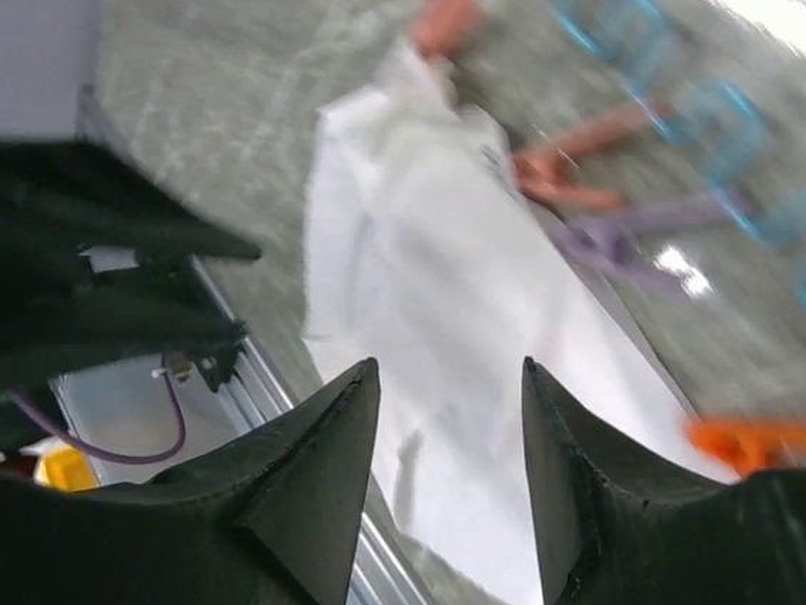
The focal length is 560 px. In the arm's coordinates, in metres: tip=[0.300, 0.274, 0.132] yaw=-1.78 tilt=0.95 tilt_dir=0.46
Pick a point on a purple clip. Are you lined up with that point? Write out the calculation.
Purple clip: at (597, 241)
Going straight down, the gripper lands at: (642, 309)
Offset right in the image ≈ -0.019 m
Offset up in the image ≈ 0.028 m
Image right, in the arm's axes = (cos(yaw), sin(yaw)) = (cos(-1.78), sin(-1.78)) = (-0.208, -0.978)
Image up, in the arm's axes = (-sin(yaw), cos(yaw)) = (0.978, -0.208)
Move = offset right · image right + offset up · image up = -0.019 · (-0.208, -0.978) + 0.028 · (0.978, -0.208) = (0.031, 0.013) m
Target = tip + move = (0.300, 0.274) + (0.031, 0.013) = (0.331, 0.287) m
Distance to move = √(0.031² + 0.013²) = 0.034 m
Lined up (within 0.02 m)? 0.034 ≥ 0.02, so no
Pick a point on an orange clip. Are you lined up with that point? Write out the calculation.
Orange clip: at (749, 443)
Going straight down, the gripper lands at: (642, 309)
Offset right in the image ≈ 0.050 m
Offset up in the image ≈ -0.041 m
Image right, in the arm's axes = (cos(yaw), sin(yaw)) = (cos(-1.78), sin(-1.78)) = (-0.208, -0.978)
Image up, in the arm's axes = (-sin(yaw), cos(yaw)) = (0.978, -0.208)
Move = offset right · image right + offset up · image up = 0.050 · (-0.208, -0.978) + (-0.041) · (0.978, -0.208) = (-0.050, -0.040) m
Target = tip + move = (0.300, 0.274) + (-0.050, -0.040) = (0.250, 0.234) m
Distance to move = √((-0.050)² + (-0.040)²) = 0.064 m
Lined up (within 0.02 m)? 0.064 ≥ 0.02, so no
